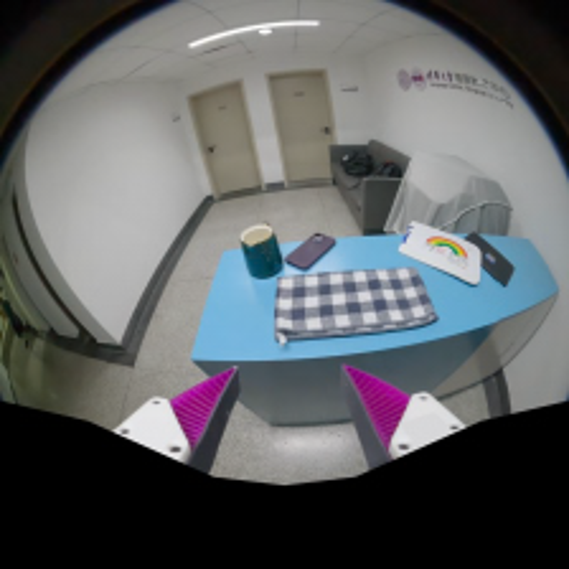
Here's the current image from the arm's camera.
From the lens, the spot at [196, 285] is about 2.10 m away.
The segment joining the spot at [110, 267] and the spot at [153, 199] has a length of 1.09 m.
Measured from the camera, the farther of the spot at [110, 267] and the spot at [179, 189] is the spot at [179, 189].
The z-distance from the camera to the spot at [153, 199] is 2.16 m.
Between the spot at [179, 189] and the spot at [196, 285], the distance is 1.69 m.
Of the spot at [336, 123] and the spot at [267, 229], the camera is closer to the spot at [267, 229].
